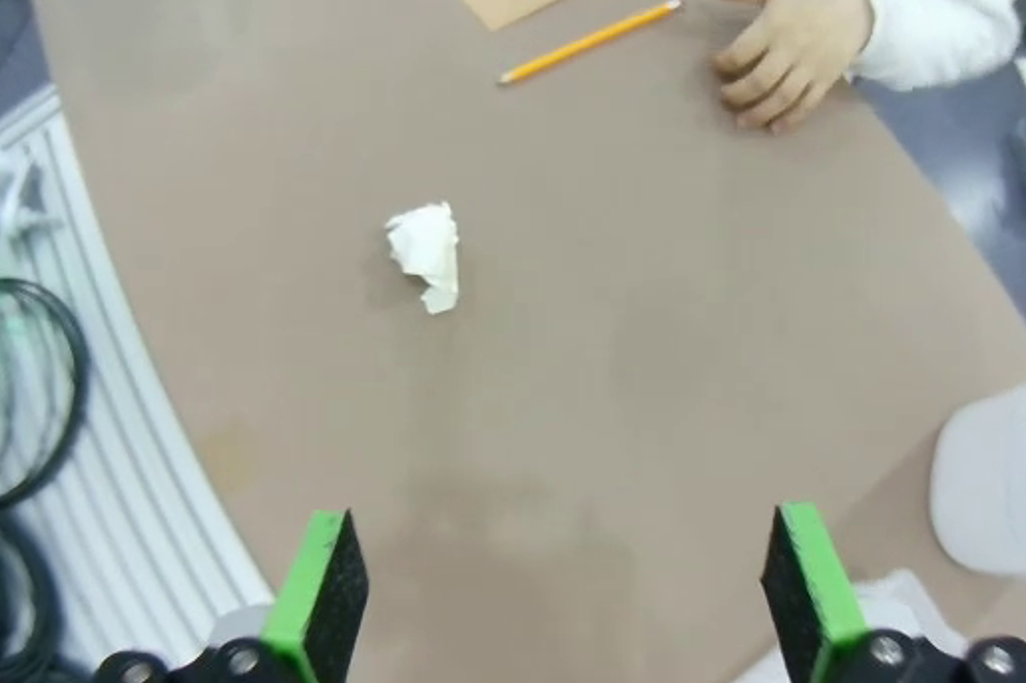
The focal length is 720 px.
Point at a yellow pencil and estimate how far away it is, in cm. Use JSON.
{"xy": [672, 4], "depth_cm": 57.5}
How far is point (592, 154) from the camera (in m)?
0.531
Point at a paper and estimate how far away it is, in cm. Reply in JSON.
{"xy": [421, 233], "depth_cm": 45.7}
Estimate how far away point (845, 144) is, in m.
0.567
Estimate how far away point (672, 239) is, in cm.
51.9
